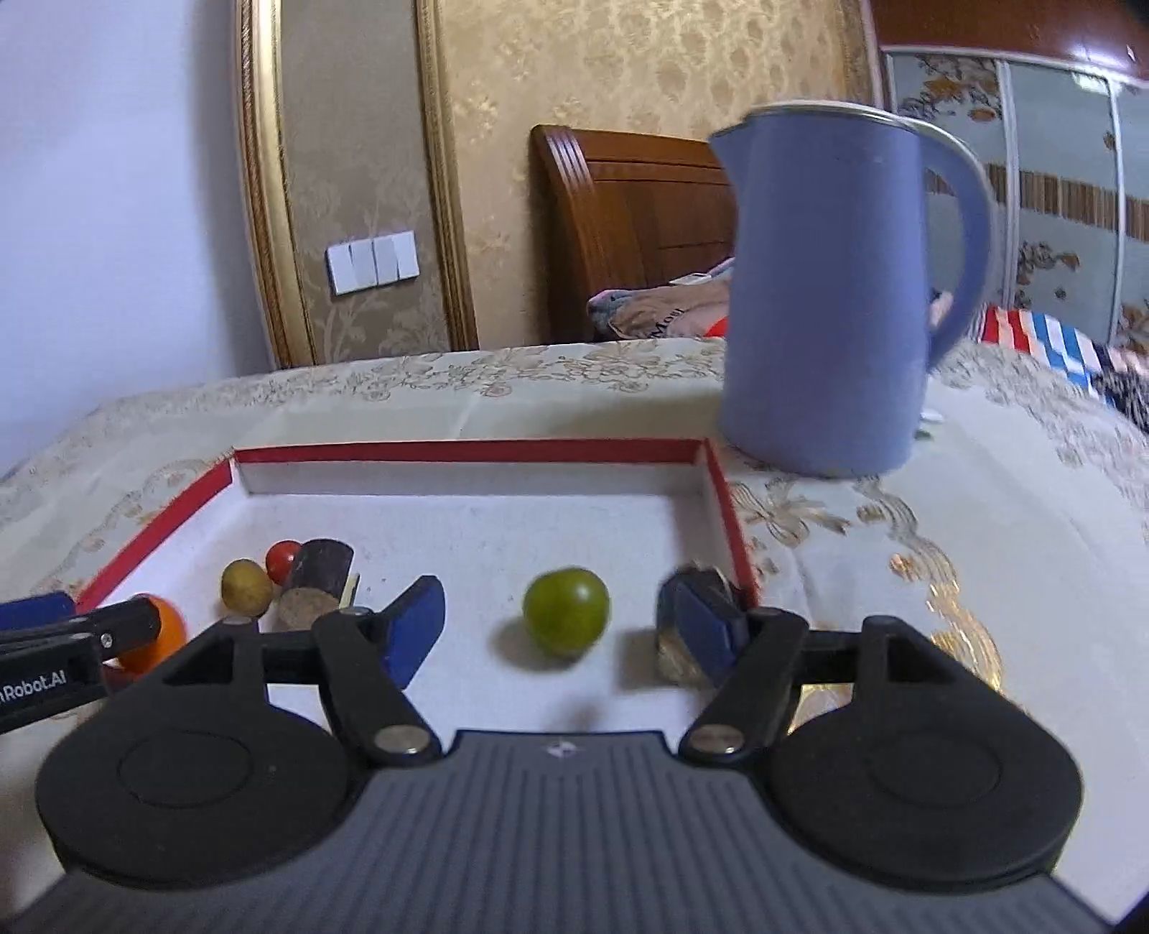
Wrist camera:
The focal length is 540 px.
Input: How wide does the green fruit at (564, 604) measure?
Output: 1.3 inches
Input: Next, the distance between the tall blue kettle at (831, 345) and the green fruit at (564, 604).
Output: 8.7 inches
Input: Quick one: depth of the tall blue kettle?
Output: 11.3 inches
